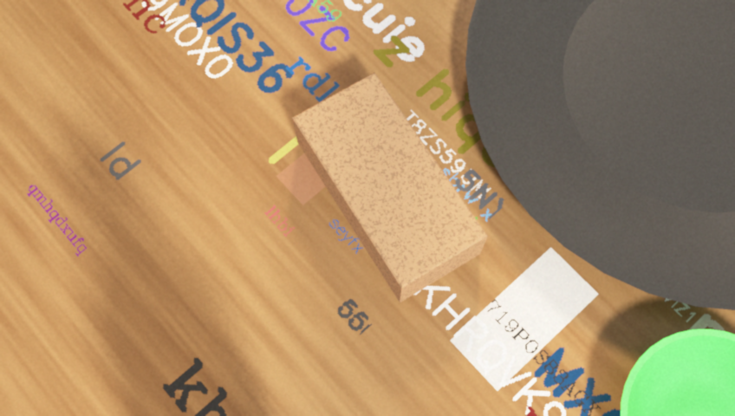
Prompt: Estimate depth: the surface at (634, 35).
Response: roughly 0.457 m

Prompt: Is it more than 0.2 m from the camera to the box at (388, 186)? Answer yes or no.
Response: yes

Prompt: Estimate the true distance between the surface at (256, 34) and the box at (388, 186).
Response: roughly 0.131 m

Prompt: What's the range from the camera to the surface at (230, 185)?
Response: roughly 0.434 m

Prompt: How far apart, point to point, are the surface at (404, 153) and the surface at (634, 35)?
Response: roughly 0.156 m

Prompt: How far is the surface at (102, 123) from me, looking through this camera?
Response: roughly 0.447 m

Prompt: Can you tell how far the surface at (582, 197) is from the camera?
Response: roughly 0.418 m

